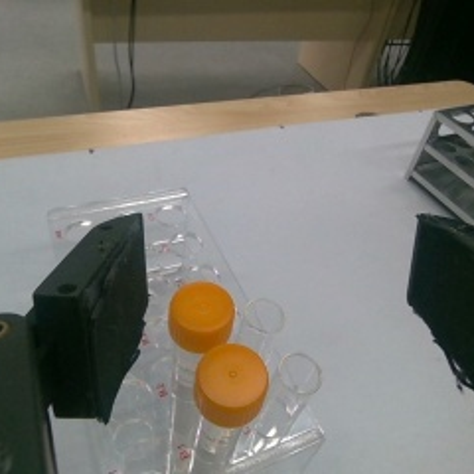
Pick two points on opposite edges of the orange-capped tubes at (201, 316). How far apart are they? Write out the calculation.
Real size ~ 2.0 cm
Edges: (168, 316), (234, 316)
Size in the image = 234 - 168 = 66 px
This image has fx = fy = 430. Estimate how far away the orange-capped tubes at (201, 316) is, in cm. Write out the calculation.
Depth = focal length * real size / size in the image = 430 * 2.0 / 66 = 13.0 cm
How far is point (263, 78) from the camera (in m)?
2.120
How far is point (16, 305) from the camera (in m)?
0.266
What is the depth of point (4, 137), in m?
0.425
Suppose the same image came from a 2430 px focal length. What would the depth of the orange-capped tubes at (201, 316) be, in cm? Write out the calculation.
Depth = focal length * real size / size in the image = 2430 * 2.0 / 66 = 73.6 cm
